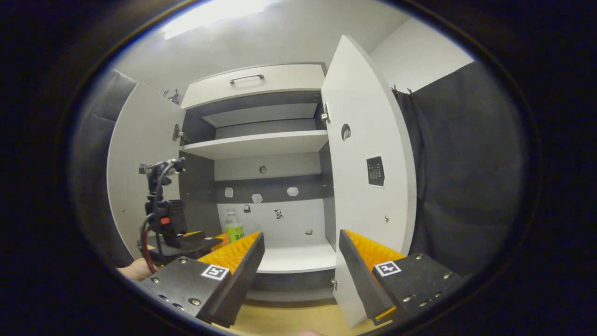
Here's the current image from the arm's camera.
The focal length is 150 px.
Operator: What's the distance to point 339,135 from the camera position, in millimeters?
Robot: 296 millimeters
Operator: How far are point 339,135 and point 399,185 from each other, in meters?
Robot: 0.199 meters
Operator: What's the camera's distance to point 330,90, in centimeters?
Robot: 30.9 centimeters
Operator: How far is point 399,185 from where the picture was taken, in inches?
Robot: 5.0 inches
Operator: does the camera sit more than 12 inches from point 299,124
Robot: Yes
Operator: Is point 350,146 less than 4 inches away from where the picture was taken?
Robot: No
